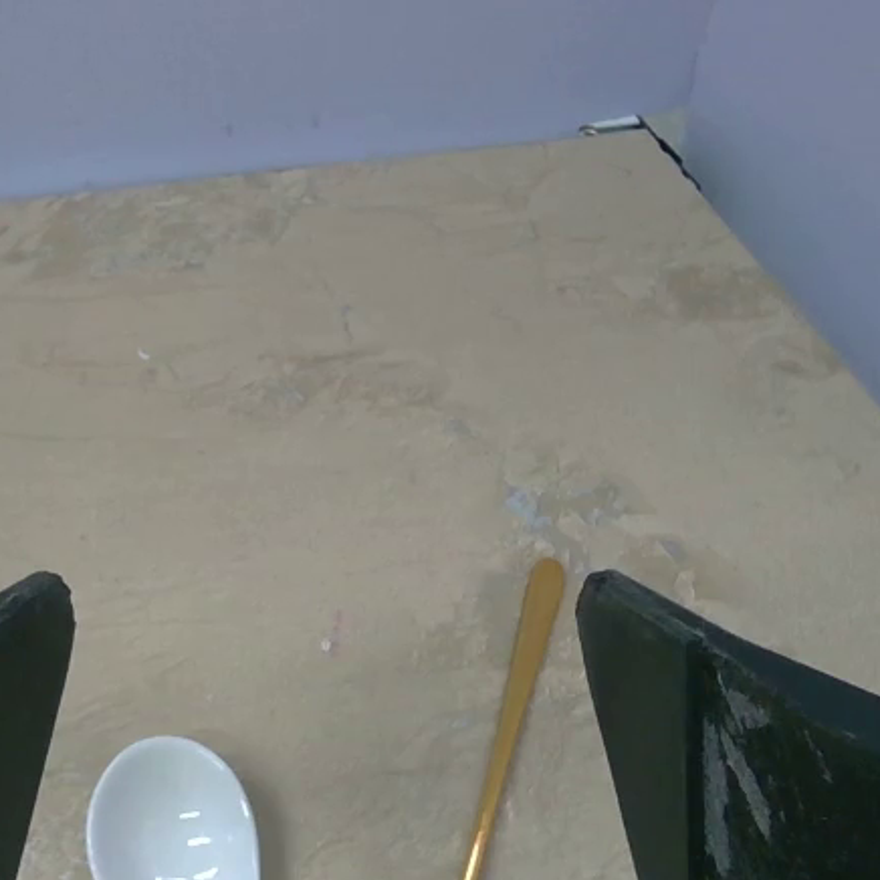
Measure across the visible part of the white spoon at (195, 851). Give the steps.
Real size: about 4.4 cm
Endpoints: (88, 854), (259, 850)
Apparent size = sqrt((259 - 88)^2 + (854 - 850)^2) = 171 px
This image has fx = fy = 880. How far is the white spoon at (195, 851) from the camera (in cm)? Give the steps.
Distance from the camera = focal length * real size / apparent size = 880 * 4.4 / 171 = 22.6 cm
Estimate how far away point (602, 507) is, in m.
0.311
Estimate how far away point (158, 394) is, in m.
0.357
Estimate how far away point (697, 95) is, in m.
0.500
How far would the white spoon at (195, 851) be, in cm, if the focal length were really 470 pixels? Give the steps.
Distance from the camera = focal length * real size / apparent size = 470 * 4.4 / 171 = 12.1 cm
